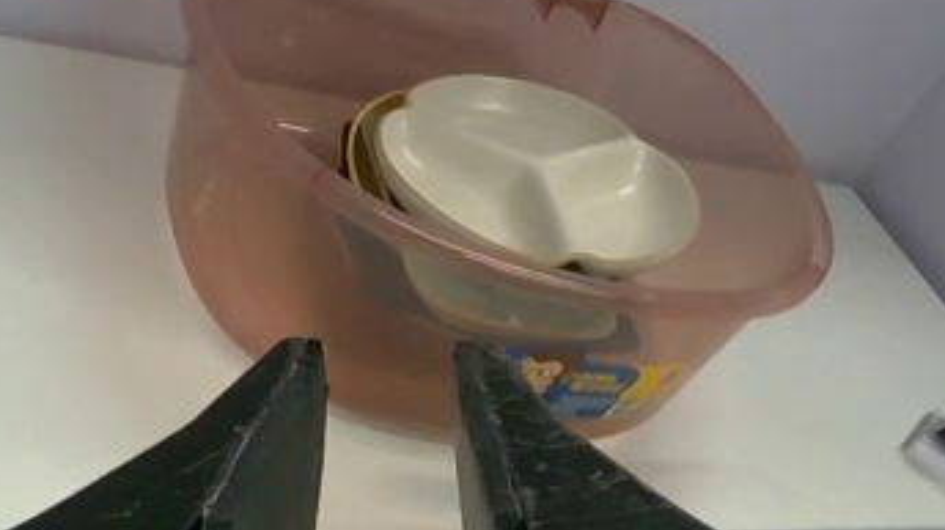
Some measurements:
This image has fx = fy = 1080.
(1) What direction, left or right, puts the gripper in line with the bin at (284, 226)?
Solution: Left.
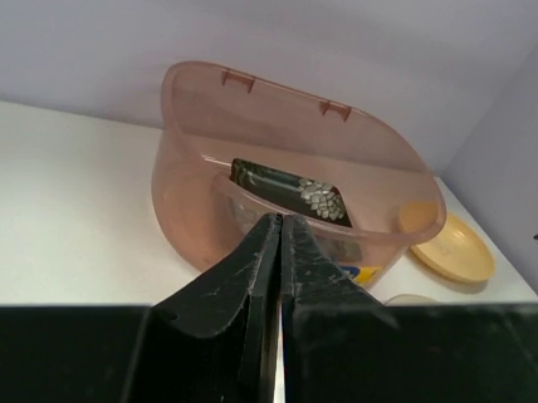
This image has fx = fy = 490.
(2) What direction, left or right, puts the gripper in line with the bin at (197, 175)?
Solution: Left.
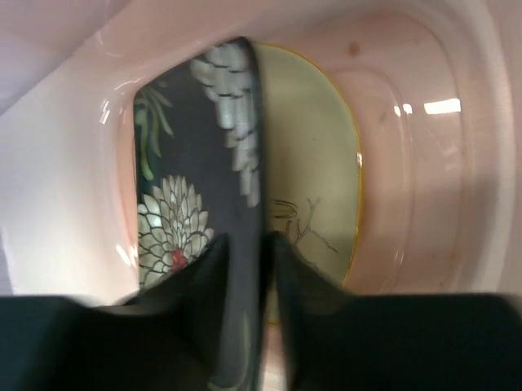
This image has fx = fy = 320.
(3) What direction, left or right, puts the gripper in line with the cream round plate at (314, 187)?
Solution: Right.
